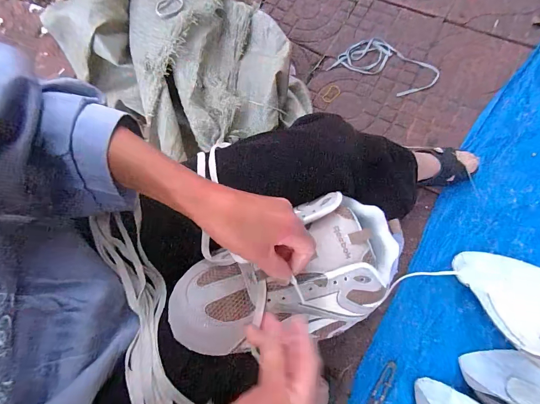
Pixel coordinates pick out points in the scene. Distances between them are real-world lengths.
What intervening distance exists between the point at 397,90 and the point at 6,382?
0.87 m

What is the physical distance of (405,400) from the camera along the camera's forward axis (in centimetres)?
54.7

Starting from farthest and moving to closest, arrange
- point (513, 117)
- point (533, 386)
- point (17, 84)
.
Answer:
point (513, 117) → point (533, 386) → point (17, 84)

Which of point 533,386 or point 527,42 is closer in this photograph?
point 533,386

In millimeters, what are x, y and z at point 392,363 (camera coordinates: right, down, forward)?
(233, 307, 581)

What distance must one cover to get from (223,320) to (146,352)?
0.263ft

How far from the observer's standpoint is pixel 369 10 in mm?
877

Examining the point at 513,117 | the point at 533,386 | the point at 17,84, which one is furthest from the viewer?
the point at 513,117

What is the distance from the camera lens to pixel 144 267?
1.142 ft

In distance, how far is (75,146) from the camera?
9.98 inches

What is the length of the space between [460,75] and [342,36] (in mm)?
333

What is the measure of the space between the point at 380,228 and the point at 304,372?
6.81 inches

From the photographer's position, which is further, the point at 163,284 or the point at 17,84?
the point at 163,284

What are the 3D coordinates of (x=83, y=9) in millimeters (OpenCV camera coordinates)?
(-377, -391, 626)

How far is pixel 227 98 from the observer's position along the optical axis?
64.7 centimetres

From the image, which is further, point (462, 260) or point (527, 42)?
point (527, 42)

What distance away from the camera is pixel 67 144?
253mm

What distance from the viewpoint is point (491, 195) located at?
66.7 cm

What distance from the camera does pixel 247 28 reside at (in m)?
0.71

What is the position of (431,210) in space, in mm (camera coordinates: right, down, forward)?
(363, 18, 680)

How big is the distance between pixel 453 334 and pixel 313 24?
2.795 ft

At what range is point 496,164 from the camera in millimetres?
689

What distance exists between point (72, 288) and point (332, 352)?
0.48 meters
